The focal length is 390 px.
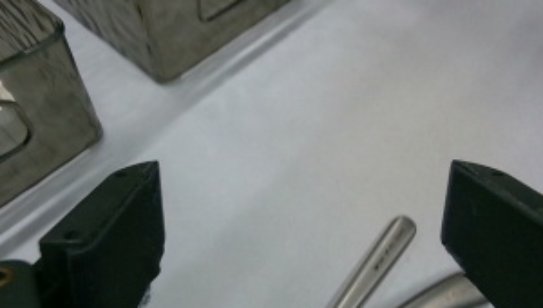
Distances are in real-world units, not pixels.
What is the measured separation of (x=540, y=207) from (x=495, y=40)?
285mm

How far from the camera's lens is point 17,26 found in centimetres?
21.5

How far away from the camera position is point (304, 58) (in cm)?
27.9

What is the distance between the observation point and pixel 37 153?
0.636 ft

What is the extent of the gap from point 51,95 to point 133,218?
0.431 feet

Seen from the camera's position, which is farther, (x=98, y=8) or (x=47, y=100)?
(x=98, y=8)

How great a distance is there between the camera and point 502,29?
1.039ft

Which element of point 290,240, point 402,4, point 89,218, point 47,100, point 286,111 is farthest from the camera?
point 402,4

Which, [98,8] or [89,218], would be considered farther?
[98,8]

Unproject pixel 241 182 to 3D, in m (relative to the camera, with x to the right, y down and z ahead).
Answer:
(-0.017, 0.016, 0.221)

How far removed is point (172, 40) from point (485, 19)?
0.257 meters

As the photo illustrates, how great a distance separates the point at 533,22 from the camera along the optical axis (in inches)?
12.85

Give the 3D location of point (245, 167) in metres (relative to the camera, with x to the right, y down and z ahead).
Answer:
(-0.015, 0.008, 0.227)

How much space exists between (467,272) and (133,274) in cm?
7.5

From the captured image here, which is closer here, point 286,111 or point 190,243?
point 190,243

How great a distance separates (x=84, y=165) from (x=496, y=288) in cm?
20.6

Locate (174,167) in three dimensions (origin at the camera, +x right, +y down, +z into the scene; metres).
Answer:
(-0.055, 0.008, 0.223)

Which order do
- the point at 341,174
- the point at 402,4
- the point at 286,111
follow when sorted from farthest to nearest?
the point at 402,4
the point at 286,111
the point at 341,174

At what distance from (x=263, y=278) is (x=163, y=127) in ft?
0.353

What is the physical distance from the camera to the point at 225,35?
26.7 cm

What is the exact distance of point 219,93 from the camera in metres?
0.255

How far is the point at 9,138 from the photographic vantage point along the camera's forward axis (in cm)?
22.0

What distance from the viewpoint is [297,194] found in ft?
0.721
